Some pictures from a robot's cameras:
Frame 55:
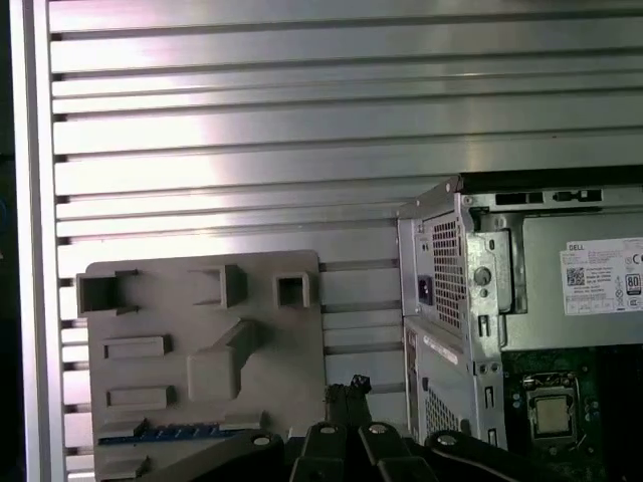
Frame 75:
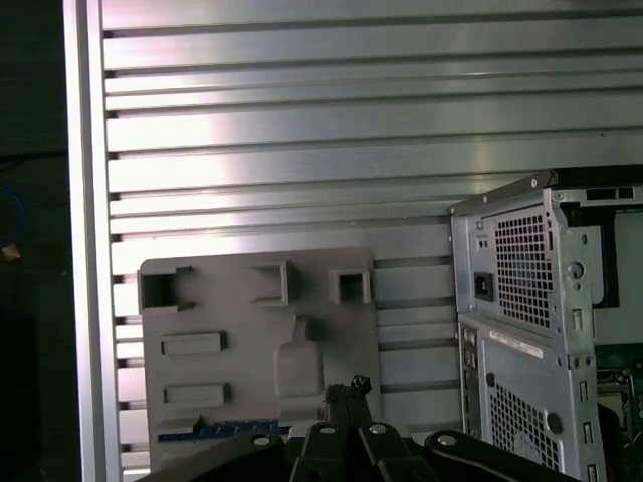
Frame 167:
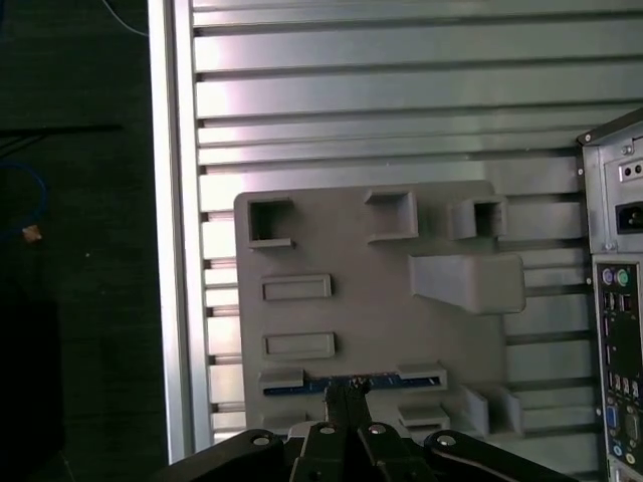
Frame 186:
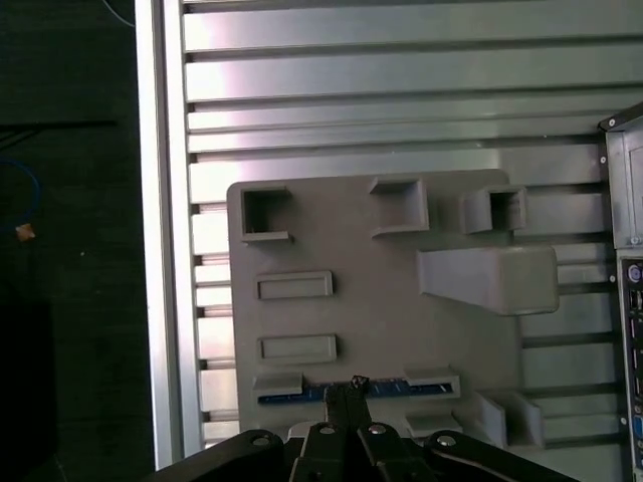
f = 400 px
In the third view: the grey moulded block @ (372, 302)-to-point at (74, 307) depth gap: 81.4 centimetres
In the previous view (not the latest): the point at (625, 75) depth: 34.3 centimetres
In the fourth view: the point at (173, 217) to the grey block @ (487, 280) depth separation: 13.9 centimetres
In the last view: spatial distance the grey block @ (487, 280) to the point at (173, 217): 23.3 centimetres
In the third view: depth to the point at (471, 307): 19.1 centimetres
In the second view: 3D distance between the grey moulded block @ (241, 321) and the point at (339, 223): 13.1 centimetres
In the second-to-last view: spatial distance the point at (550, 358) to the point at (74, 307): 121.3 centimetres
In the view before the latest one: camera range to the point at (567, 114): 34.1 centimetres
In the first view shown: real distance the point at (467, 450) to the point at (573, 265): 17.1 centimetres
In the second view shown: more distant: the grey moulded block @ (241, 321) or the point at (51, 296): the point at (51, 296)
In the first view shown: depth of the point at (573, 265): 22.8 centimetres
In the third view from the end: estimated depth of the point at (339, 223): 38.1 centimetres
